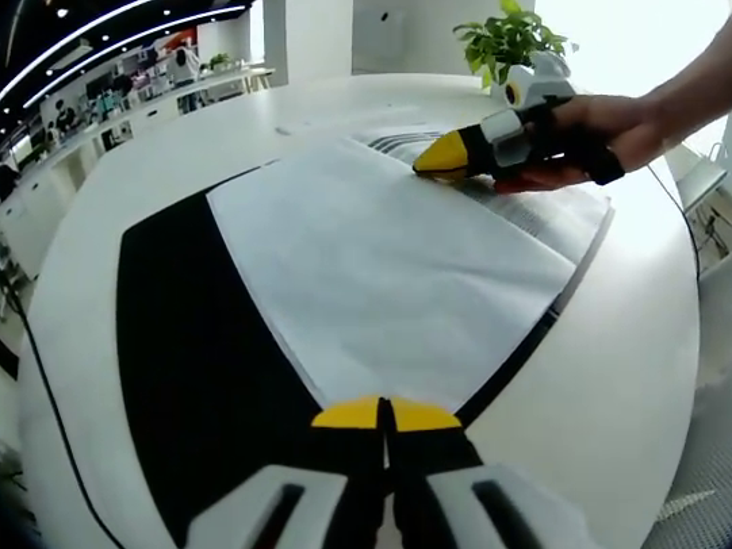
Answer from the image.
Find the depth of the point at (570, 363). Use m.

0.131 metres

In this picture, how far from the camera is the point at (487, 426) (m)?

0.113 metres

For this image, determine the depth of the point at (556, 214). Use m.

0.220 metres

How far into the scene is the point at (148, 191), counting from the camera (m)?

0.296 metres

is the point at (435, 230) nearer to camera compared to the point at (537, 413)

no

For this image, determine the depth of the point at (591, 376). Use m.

0.122 metres

